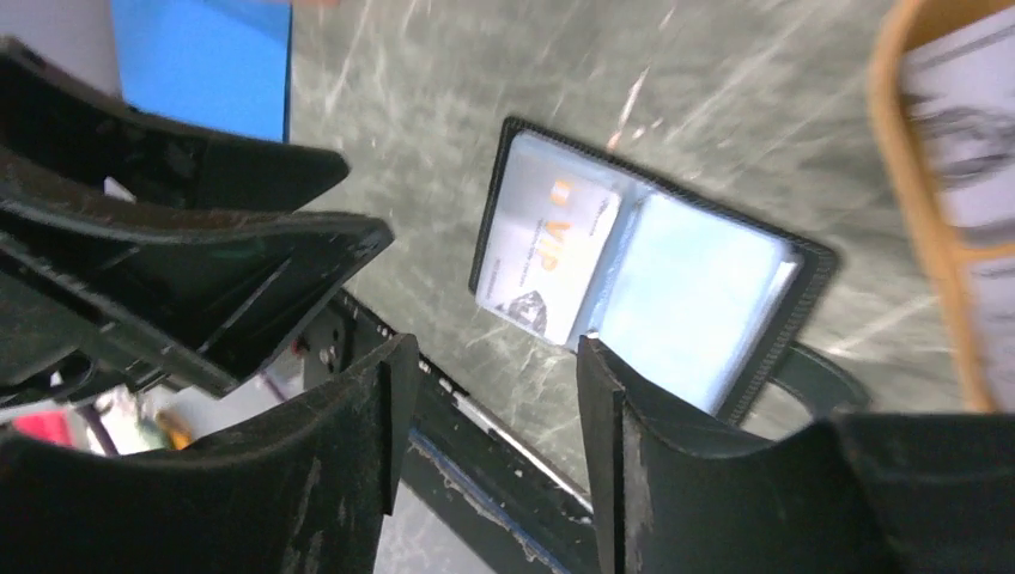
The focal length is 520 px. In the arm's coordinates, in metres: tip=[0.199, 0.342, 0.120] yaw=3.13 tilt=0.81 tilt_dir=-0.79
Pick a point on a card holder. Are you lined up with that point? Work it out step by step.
Card holder: pixel (618, 260)
Going straight down, the gripper lands at: (647, 263)
Error right in the image ≈ -0.014 m
Error up in the image ≈ 0.000 m
Image right, in the arm's axes = (cos(yaw), sin(yaw)) = (cos(3.13), sin(3.13)) = (-1.000, 0.012)
Image up, in the arm's axes = (-sin(yaw), cos(yaw)) = (-0.012, -1.000)
Move = error right × image right + error up × image up = -0.014 × (-1.000, 0.012) + 0.000 × (-0.012, -1.000) = (0.014, 0.000) m
Goal = tip + move = (0.199, 0.342) + (0.014, 0.000) = (0.213, 0.342) m
Distance to move = √(0.014² + 0.000²) = 0.014 m
Lined up (within 0.02 m)? 0.014 < 0.02, so yes
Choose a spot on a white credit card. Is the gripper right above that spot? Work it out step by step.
White credit card: pixel (554, 212)
Going straight down, the gripper lands at: (647, 263)
Error right in the image ≈ -0.046 m
Error up in the image ≈ 0.018 m
Image right, in the arm's axes = (cos(yaw), sin(yaw)) = (cos(3.13), sin(3.13)) = (-1.000, 0.012)
Image up, in the arm's axes = (-sin(yaw), cos(yaw)) = (-0.012, -1.000)
Move = error right × image right + error up × image up = -0.046 × (-1.000, 0.012) + 0.018 × (-0.012, -1.000) = (0.046, -0.019) m
Goal = tip + move = (0.199, 0.342) + (0.046, -0.019) = (0.245, 0.323) m
Distance to move = √(0.046² + (-0.019)²) = 0.050 m
Lined up (within 0.02 m)? 0.050 ≥ 0.02, so no
